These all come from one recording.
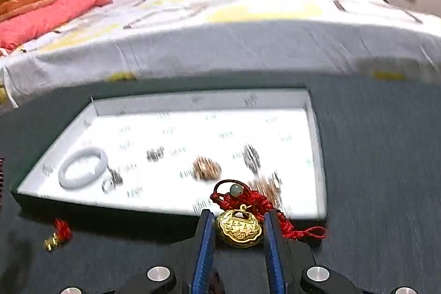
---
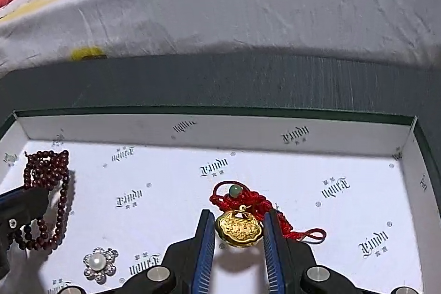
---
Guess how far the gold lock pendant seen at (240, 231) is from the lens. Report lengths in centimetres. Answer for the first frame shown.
12.3cm
